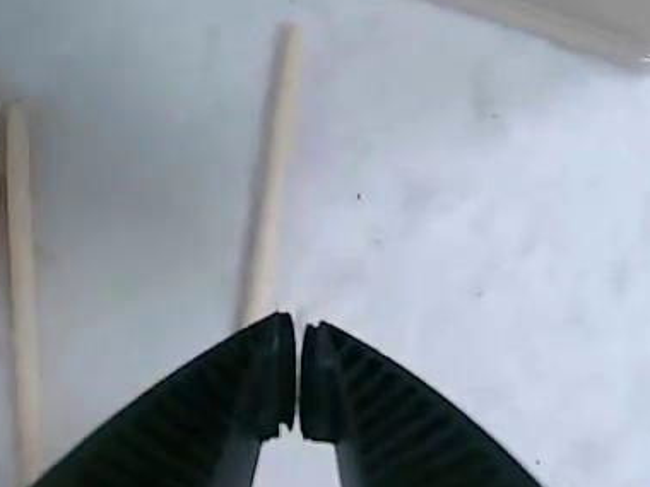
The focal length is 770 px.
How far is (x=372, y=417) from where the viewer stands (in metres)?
0.107

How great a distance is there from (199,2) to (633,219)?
0.126 m

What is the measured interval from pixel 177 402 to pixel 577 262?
4.79 inches

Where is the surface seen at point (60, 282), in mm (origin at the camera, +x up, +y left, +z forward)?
(-10, 66, 194)

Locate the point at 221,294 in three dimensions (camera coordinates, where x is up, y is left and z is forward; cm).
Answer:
(-1.3, 2.6, 19.4)

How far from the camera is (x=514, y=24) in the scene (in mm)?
203

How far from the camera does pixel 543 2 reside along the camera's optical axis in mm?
197

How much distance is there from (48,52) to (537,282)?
14.0cm

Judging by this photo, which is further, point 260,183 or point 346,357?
point 260,183

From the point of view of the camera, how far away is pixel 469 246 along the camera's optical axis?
19.6 cm

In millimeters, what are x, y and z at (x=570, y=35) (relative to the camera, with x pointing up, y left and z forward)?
(54, -64, 202)

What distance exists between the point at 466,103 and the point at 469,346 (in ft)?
0.205

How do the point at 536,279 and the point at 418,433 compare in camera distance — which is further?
the point at 536,279

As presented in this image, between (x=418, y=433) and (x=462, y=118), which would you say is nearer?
(x=418, y=433)

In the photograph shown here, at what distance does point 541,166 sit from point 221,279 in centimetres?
8.6

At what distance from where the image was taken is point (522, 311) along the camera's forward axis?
7.62 inches

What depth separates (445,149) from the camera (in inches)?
7.85

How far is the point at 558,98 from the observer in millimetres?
201

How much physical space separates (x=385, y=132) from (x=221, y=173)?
0.044m

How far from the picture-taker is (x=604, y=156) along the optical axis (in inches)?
7.84

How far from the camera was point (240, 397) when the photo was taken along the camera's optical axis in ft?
0.364
